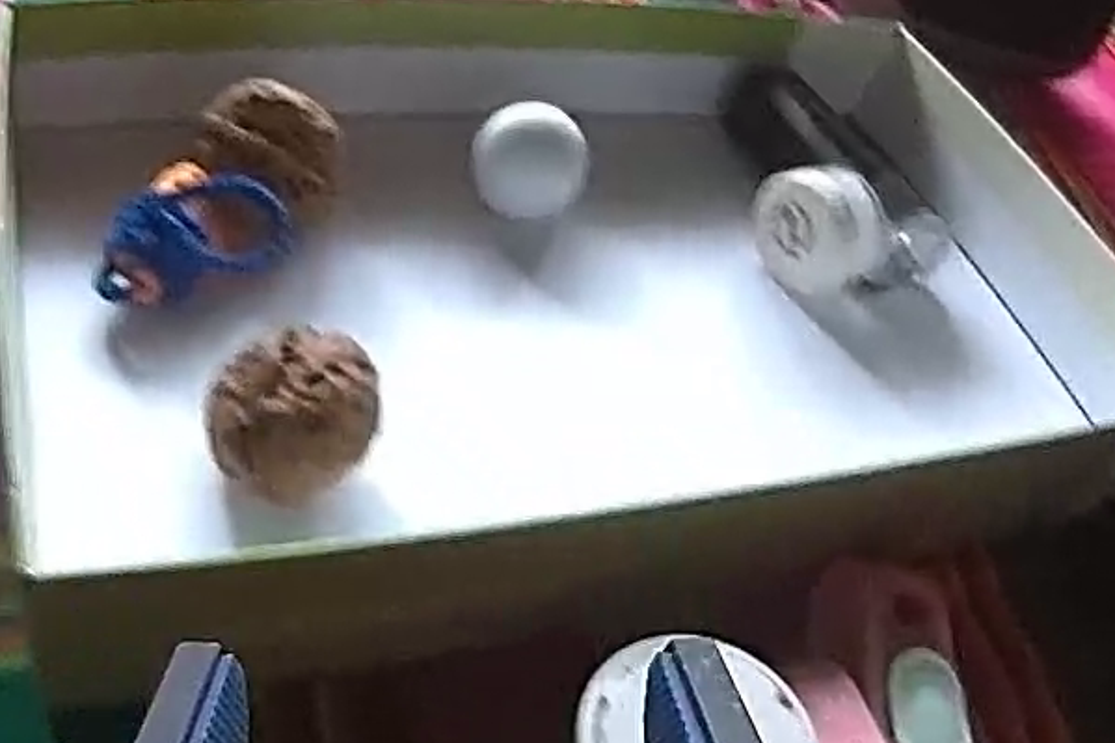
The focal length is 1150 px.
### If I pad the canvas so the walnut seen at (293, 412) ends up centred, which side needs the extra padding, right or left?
left

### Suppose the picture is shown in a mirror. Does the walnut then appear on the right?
yes

